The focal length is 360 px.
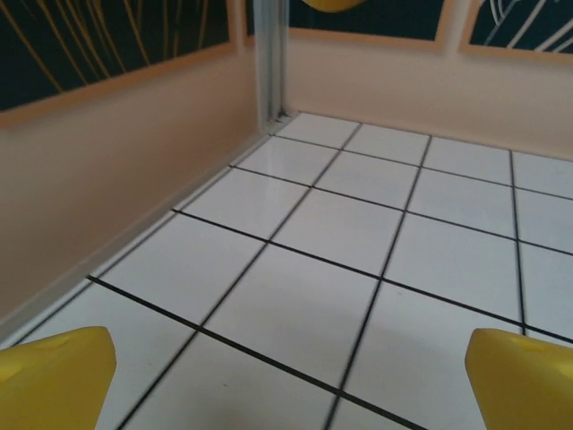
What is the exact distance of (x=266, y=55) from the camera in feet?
1.81

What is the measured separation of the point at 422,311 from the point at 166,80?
0.35 metres

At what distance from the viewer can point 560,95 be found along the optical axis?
0.44m

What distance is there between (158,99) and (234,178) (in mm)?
121

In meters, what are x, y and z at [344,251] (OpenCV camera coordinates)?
(0.051, 0.029, 0.304)

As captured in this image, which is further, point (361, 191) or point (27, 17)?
point (361, 191)

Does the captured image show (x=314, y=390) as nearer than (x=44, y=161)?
Yes

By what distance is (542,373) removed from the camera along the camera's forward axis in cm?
7.0

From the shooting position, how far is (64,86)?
0.974 ft

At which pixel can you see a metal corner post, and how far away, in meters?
(269, 58), 0.558 meters

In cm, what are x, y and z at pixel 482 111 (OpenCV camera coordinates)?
(27.6, -14.8, 49.2)

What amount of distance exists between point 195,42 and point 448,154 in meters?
0.34

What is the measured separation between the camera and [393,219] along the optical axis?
13.37 inches

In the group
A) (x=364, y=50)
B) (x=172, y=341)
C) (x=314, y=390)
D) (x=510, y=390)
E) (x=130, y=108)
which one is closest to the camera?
(x=510, y=390)

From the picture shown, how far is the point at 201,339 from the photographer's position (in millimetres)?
234

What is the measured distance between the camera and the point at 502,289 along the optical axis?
0.883ft

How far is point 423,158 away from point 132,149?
1.119 feet

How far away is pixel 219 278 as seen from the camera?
0.911 ft
